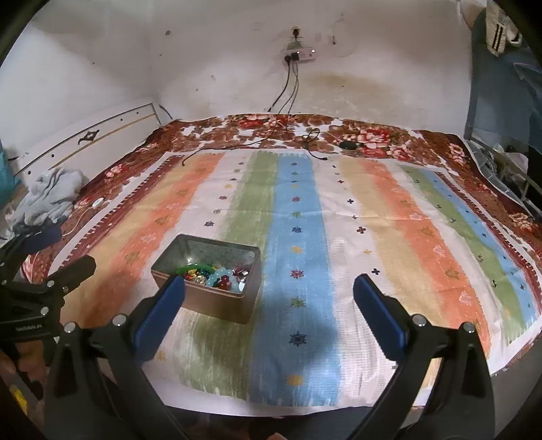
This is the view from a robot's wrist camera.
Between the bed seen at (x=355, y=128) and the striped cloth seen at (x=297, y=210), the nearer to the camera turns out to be the striped cloth.
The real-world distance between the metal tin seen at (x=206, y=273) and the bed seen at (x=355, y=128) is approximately 38.7 inches.
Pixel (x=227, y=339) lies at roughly 9.4 inches from the camera.
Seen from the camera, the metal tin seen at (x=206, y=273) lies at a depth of 13.1 inches.
